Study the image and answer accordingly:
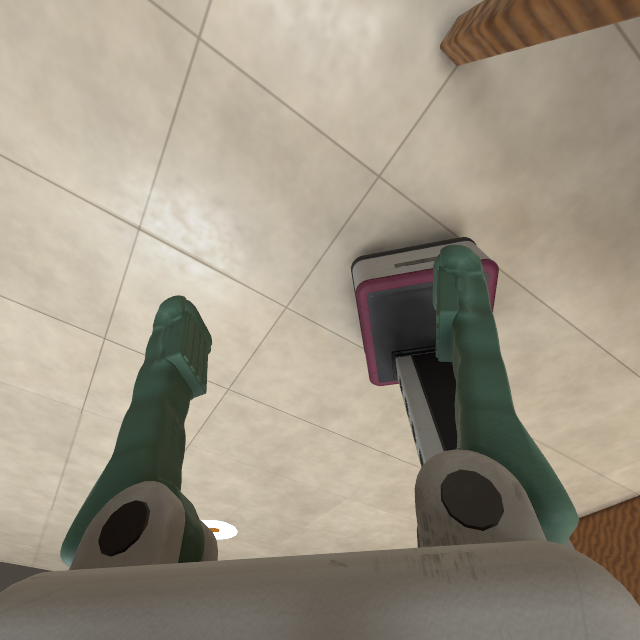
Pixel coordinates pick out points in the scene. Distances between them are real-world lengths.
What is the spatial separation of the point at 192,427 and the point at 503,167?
172.6 cm

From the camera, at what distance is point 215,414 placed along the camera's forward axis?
1546 mm

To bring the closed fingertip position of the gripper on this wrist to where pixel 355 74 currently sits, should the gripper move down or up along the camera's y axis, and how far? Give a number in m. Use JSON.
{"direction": "up", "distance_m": 0.603}

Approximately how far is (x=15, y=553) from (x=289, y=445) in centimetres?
303.3

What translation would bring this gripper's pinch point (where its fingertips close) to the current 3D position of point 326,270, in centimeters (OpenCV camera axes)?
(2.6, -16.5, 94.0)

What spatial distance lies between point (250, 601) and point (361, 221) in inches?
39.76

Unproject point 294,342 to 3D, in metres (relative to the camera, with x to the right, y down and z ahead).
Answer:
(-0.106, 0.093, 1.267)

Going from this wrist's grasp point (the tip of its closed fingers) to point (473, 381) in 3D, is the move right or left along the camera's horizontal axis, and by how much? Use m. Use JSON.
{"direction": "right", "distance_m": 0.039}

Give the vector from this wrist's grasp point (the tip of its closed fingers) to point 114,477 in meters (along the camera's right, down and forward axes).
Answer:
(-0.045, 0.046, -0.064)

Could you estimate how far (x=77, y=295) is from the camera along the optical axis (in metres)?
1.145

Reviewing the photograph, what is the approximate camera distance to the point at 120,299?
1.154 m

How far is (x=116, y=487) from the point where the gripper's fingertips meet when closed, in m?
0.092

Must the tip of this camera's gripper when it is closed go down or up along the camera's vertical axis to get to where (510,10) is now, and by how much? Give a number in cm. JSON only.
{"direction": "up", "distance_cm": 44.5}

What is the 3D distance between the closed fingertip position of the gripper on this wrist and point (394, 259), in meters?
0.830

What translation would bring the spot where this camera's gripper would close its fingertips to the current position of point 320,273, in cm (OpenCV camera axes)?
(0.5, -15.5, 94.7)

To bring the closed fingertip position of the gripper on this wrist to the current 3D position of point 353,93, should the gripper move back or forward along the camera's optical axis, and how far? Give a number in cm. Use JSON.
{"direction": "forward", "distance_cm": 64.9}

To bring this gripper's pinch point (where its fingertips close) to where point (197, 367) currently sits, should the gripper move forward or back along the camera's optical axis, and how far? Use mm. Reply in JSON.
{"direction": "back", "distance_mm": 20}

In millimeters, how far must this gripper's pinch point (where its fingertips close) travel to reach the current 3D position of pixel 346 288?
992

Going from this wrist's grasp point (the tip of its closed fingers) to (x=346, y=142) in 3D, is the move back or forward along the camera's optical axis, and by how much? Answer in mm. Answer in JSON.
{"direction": "forward", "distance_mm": 713}

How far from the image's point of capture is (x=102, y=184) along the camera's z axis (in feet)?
3.012
